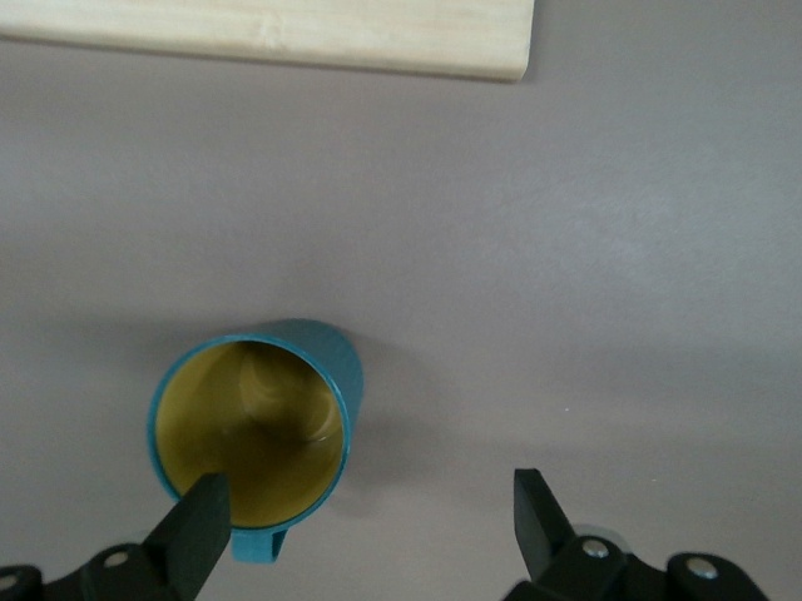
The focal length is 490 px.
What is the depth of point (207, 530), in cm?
13.3
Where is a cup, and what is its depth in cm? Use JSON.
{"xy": [257, 407], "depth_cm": 28.3}
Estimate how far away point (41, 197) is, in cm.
28.1
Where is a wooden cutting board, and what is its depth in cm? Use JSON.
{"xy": [471, 38], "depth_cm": 25.6}
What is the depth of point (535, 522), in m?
0.12
